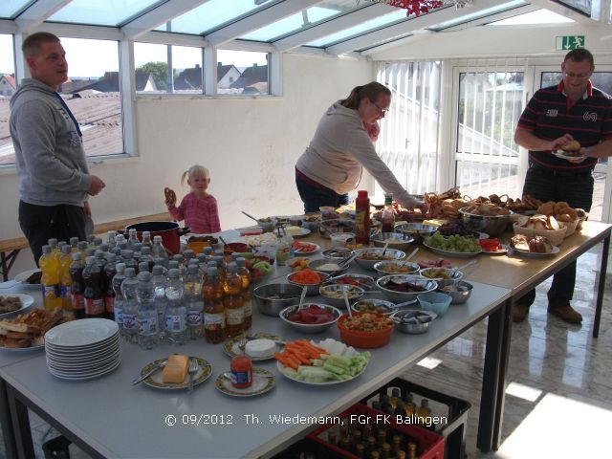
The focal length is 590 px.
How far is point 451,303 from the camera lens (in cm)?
218

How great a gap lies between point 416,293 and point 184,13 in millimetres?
3516

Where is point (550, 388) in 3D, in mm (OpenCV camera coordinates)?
(1273, 829, 3098)

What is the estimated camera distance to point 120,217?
503 cm

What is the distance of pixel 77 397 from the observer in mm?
1536

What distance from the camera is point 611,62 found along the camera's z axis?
6.17 metres

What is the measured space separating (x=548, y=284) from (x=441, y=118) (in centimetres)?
321

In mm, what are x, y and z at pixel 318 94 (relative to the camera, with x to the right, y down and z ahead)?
(152, -1590, 6988)

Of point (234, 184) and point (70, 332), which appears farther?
point (234, 184)

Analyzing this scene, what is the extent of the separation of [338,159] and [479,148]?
398 cm

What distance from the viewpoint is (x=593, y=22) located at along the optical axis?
589 cm

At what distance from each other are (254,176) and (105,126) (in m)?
1.77

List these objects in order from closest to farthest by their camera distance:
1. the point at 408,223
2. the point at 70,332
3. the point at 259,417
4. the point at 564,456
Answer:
the point at 259,417 < the point at 70,332 < the point at 564,456 < the point at 408,223

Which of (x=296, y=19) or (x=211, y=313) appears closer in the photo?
(x=211, y=313)

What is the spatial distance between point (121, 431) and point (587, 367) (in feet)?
9.26

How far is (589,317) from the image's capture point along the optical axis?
13.4ft

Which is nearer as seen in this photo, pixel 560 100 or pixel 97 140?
pixel 560 100

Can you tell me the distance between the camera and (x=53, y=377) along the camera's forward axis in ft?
5.39

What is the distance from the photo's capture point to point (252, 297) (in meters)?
2.18

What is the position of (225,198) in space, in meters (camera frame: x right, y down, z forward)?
(-0.81, -0.31, 5.95)

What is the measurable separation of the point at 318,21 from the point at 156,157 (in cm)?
218

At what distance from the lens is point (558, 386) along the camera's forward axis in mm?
3119

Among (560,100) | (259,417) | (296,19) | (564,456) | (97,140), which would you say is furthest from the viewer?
(296,19)
